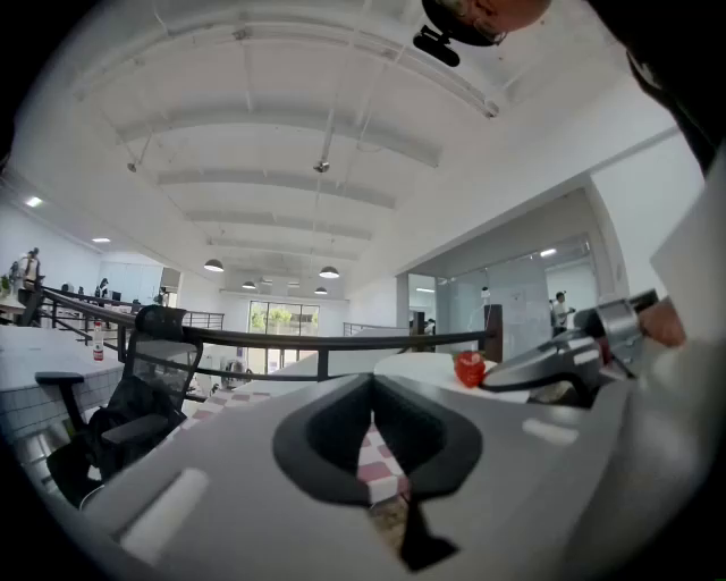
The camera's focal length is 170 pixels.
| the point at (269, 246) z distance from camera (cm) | 476 |
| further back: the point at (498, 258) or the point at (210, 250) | point at (210, 250) |
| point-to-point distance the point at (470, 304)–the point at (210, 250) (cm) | 796 |
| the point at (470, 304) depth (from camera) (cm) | 395 |
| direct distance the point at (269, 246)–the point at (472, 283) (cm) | 582 |
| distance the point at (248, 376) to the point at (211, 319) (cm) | 619 |
